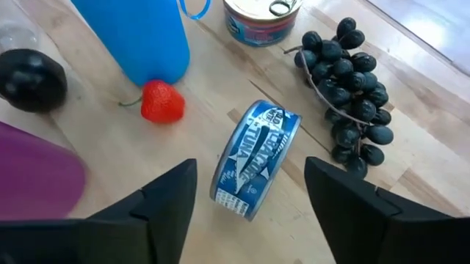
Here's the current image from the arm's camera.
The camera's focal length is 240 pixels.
The estimated length of the blue can is 8 cm.
From the image, the width of the blue can is estimated at 3 cm.
Comparing how far the table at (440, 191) and the blue can are from the camera, the nearer is the blue can.
